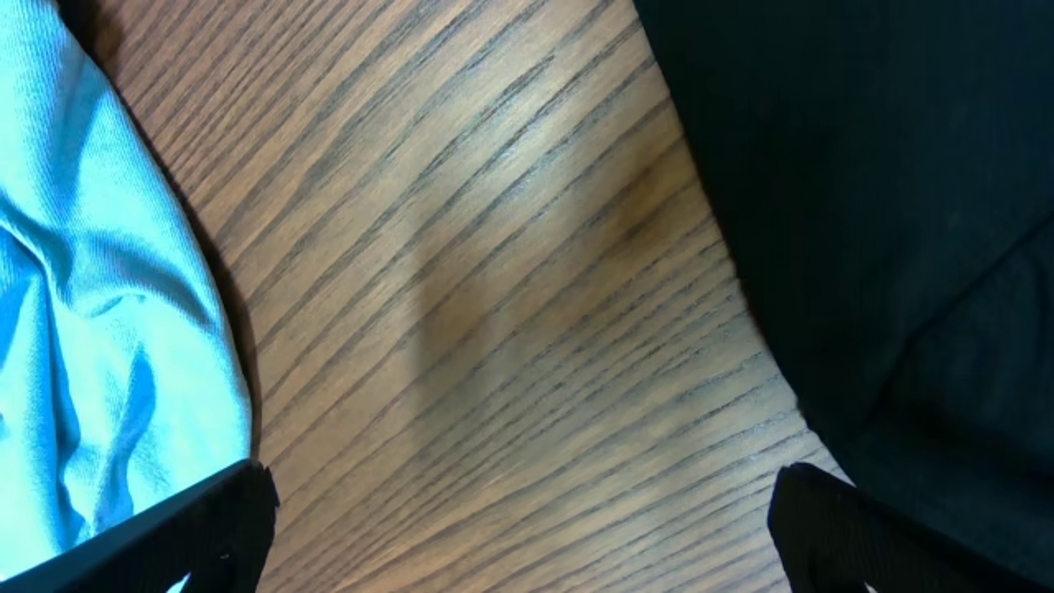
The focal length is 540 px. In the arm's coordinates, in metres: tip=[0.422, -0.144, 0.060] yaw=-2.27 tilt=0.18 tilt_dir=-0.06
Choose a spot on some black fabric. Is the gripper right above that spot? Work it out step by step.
Black fabric: at (865, 106)
Where the gripper would land: (546, 349)
Error right in the image: about 0.076 m
Error up in the image: about 0.068 m
Image right, in the arm's axes = (cos(yaw), sin(yaw)) = (cos(-2.27), sin(-2.27)) = (-0.644, -0.765)
Image up, in the arm's axes = (-sin(yaw), cos(yaw)) = (0.765, -0.644)
Move = error right * image right + error up * image up = 0.076 * (-0.644, -0.765) + 0.068 * (0.765, -0.644) = (0.003, -0.102) m
Goal = tip + move = (0.422, -0.144) + (0.003, -0.102) = (0.425, -0.246) m
Length of the move = sqrt(0.003^2 + (-0.102)^2) = 0.102 m
Lined up (within 0.02 m)? 0.102 >= 0.02, so no
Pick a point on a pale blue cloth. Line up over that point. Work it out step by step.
Pale blue cloth: at (122, 386)
Where the gripper would land: (546, 349)
Error right in the image: about -0.145 m
Error up in the image: about -0.023 m
Image right, in the arm's axes = (cos(yaw), sin(yaw)) = (cos(-2.27), sin(-2.27)) = (-0.644, -0.765)
Image up, in the arm's axes = (-sin(yaw), cos(yaw)) = (0.765, -0.644)
Move = error right * image right + error up * image up = -0.145 * (-0.644, -0.765) + (-0.023) * (0.765, -0.644) = (0.076, 0.126) m
Goal = tip + move = (0.422, -0.144) + (0.076, 0.126) = (0.498, -0.018) m
Length of the move = sqrt(0.076^2 + 0.126^2) = 0.147 m
Already lined up (within 0.02 m)? 0.147 >= 0.02, so no
